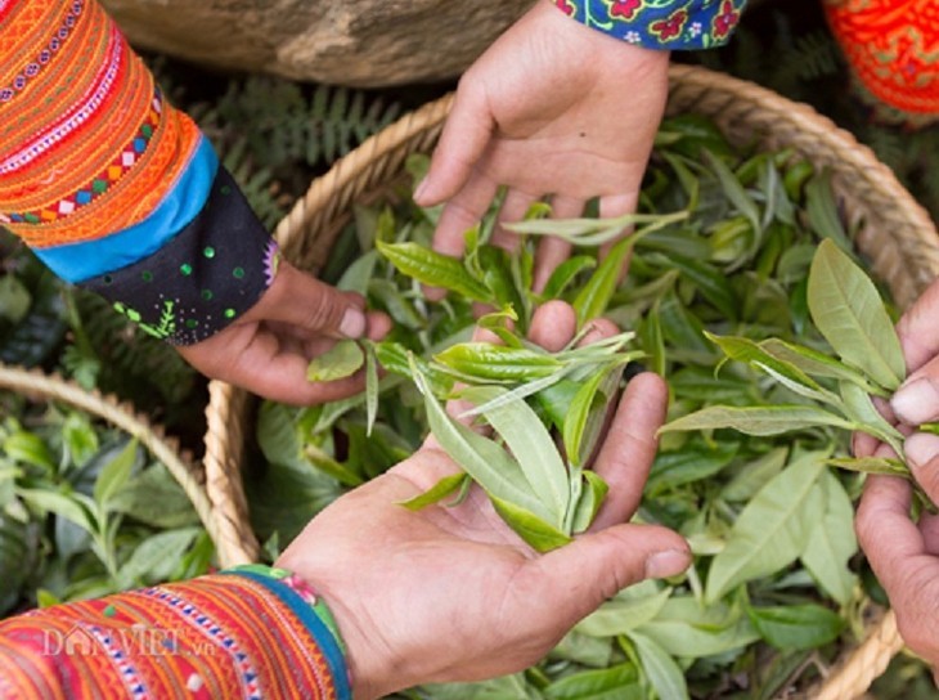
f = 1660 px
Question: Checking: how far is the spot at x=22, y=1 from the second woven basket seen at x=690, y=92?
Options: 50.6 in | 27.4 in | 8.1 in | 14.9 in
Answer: 14.9 in

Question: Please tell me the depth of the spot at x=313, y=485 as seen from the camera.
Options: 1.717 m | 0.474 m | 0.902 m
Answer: 0.902 m

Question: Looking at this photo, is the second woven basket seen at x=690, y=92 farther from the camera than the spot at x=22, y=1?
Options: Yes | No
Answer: Yes

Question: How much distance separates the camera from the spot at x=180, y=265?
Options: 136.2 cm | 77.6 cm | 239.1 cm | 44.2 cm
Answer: 77.6 cm

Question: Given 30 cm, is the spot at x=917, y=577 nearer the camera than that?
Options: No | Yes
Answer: No

